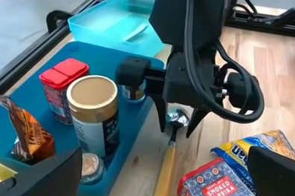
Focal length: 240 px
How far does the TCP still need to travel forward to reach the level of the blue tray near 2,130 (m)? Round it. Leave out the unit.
0.21

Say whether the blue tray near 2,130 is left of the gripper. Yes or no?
yes

